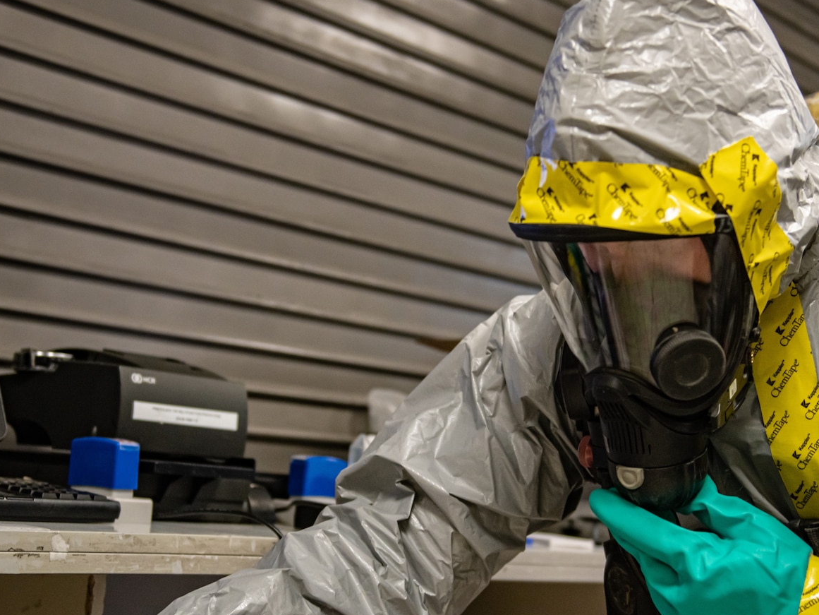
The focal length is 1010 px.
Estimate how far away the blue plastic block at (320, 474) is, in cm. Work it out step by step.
Edges: (289, 466), (346, 466)
True size ≈ 10.0 cm
Apparent size = 346 − 289 = 57 px
Depth = focal length × true size / apparent size = 1010 × 10.0 / 57 = 177.2 cm
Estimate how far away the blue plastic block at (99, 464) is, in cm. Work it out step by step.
Edges: (69, 463), (139, 463)
True size ≈ 9.4 cm
Apparent size = 139 − 69 = 70 px
Depth = focal length × true size / apparent size = 1010 × 9.4 / 70 = 135.6 cm
